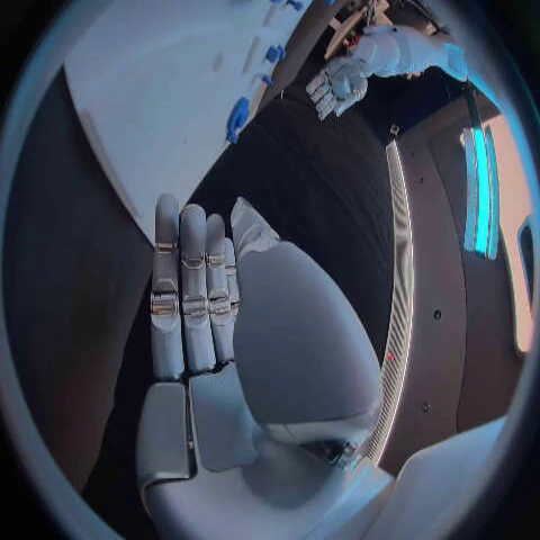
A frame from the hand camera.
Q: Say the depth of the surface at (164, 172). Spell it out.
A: Six inches
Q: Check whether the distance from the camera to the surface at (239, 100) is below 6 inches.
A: No
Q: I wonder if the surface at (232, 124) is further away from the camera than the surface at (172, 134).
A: Yes
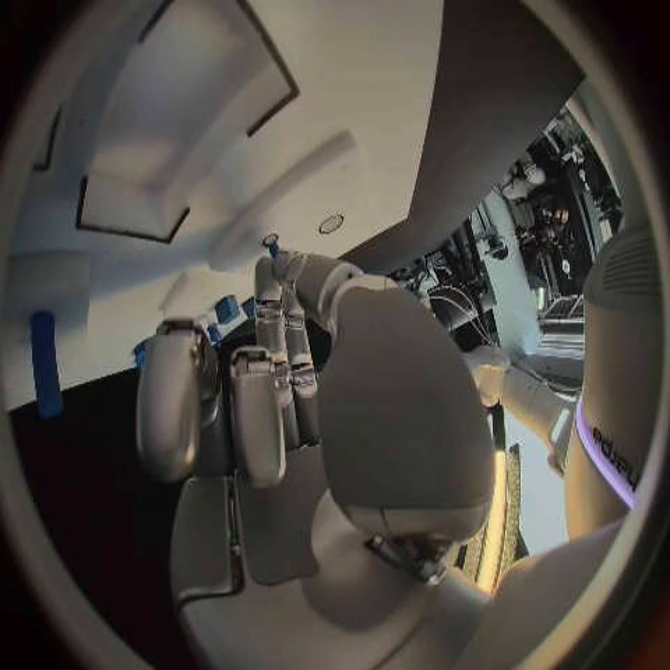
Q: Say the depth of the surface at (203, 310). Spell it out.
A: Seven inches
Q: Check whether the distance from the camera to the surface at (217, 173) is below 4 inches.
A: Yes
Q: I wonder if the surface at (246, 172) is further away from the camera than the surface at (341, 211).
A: No
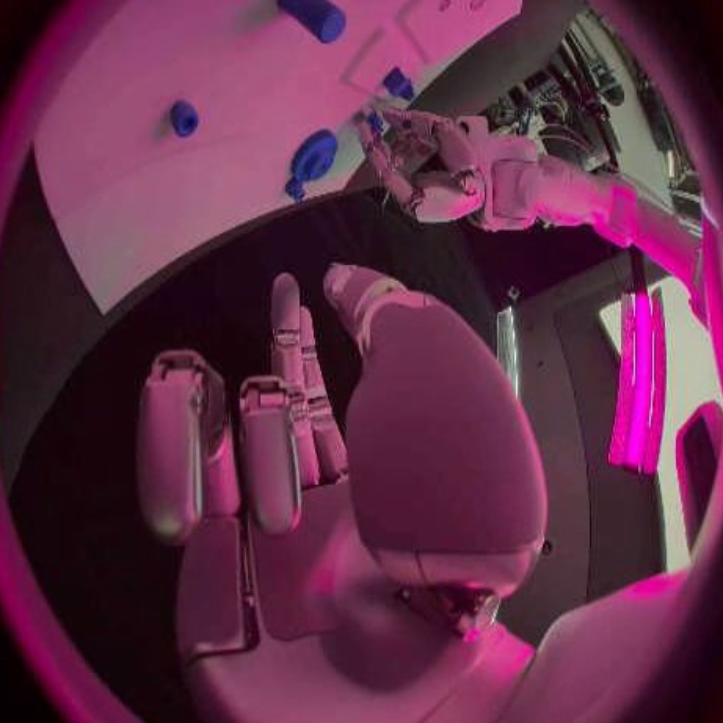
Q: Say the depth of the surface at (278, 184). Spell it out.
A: Eight inches
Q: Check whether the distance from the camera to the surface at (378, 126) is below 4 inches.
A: No
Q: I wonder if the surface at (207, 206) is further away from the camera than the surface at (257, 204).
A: No
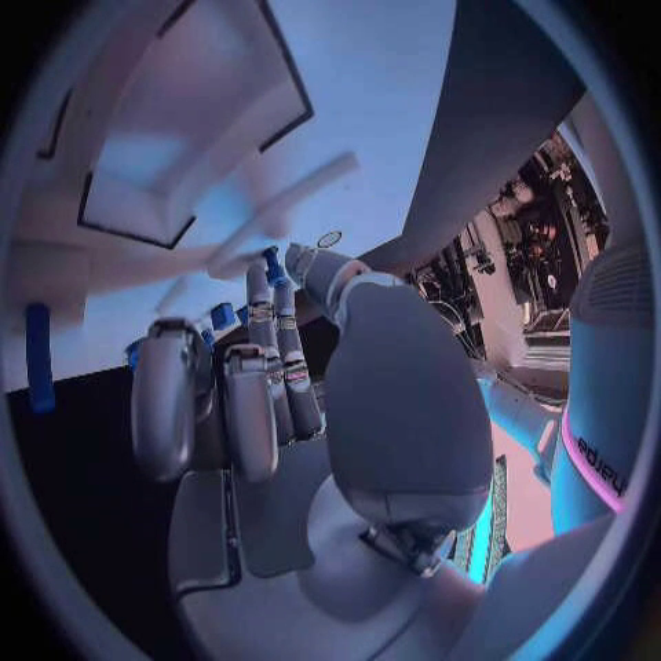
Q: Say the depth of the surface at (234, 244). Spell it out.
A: Four inches
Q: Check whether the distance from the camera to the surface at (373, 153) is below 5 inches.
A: Yes
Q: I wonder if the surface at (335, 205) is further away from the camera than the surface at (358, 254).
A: No
